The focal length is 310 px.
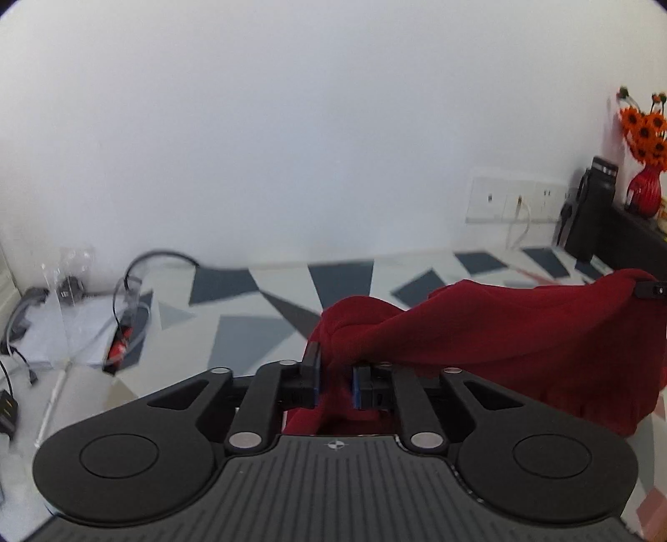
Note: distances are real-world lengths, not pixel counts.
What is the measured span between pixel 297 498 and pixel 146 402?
5.0 cm

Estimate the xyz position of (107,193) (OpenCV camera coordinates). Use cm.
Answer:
(-34.9, -12.5, 37.0)

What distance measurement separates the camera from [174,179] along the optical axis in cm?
39.2

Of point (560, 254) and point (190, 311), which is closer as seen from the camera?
point (190, 311)

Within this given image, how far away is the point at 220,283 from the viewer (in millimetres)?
450

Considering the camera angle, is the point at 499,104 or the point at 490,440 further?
the point at 499,104

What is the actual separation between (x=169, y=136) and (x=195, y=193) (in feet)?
0.313

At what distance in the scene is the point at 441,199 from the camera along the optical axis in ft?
1.644

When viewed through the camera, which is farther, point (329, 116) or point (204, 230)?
point (204, 230)

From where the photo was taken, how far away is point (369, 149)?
434 millimetres

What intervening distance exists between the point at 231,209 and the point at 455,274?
0.371 m

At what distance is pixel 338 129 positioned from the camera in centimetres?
40.9

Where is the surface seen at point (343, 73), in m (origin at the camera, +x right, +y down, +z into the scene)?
(0.011, -0.278, 0.365)

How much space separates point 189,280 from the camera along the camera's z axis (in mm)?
443

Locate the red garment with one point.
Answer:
(521, 334)

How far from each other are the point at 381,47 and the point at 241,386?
45.1cm

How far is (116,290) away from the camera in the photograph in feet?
1.336

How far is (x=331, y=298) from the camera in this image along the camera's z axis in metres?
0.430
